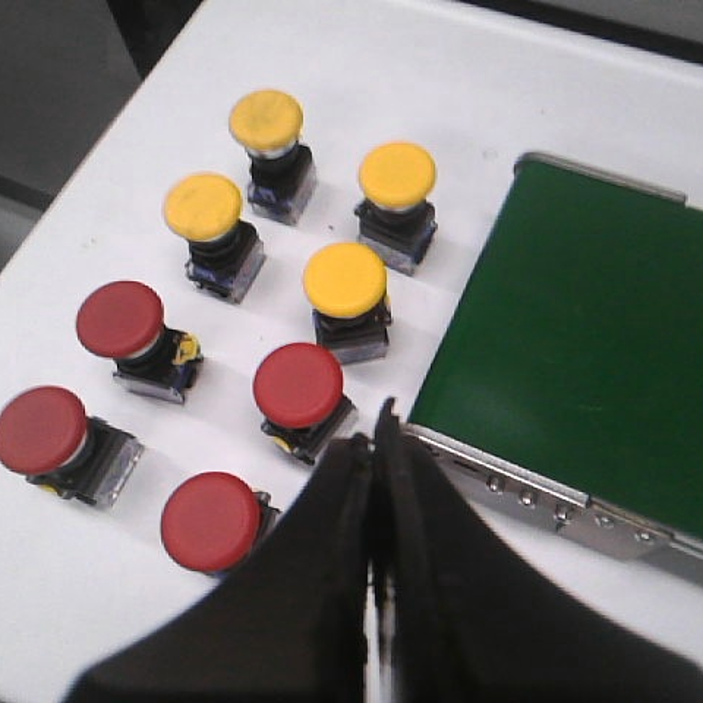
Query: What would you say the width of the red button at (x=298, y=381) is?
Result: 3.7 centimeters
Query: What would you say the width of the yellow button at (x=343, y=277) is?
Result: 3.7 centimeters
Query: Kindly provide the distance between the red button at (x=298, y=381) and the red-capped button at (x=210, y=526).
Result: 6.7 centimeters
